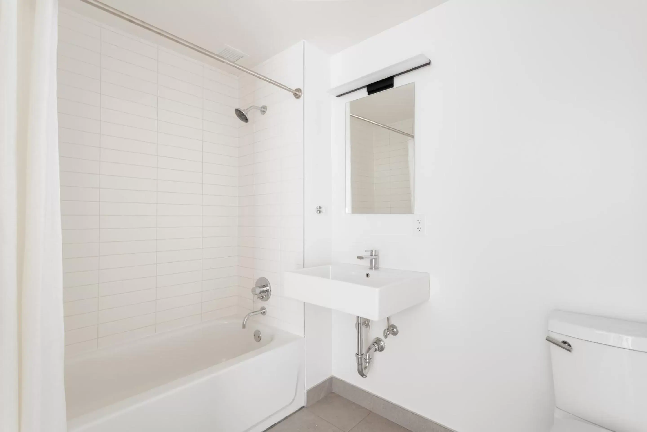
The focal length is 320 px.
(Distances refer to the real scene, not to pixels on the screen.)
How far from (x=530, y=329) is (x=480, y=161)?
2.76 ft

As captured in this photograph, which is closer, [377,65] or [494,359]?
[494,359]

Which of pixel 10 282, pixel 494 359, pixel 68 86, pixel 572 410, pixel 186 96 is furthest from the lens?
pixel 186 96

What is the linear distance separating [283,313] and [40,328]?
4.74 ft

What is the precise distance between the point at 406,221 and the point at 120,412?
1677 mm

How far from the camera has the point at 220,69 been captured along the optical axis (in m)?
2.55

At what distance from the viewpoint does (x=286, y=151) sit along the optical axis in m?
2.24

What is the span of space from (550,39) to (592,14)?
0.16m

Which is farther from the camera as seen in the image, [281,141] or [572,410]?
[281,141]

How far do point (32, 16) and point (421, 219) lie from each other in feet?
6.06

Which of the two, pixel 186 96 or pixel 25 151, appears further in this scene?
pixel 186 96

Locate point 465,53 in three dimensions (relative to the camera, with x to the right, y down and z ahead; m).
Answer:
(0.77, -0.87, 1.71)

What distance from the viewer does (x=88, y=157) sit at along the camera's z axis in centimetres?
194

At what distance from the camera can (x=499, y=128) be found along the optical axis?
5.23 feet

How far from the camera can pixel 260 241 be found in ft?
8.02

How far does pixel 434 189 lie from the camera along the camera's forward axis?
5.96 feet

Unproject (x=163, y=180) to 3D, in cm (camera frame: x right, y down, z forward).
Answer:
(-114, -26, 227)

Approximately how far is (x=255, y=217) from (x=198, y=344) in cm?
102

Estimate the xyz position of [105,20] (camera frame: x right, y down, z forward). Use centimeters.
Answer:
(-135, -121, 196)

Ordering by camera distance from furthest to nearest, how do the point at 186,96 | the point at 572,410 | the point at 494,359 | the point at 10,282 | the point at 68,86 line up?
the point at 186,96, the point at 68,86, the point at 494,359, the point at 572,410, the point at 10,282

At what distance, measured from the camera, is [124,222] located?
208 cm

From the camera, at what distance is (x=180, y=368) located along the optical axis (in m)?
2.19

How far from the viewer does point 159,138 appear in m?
2.25
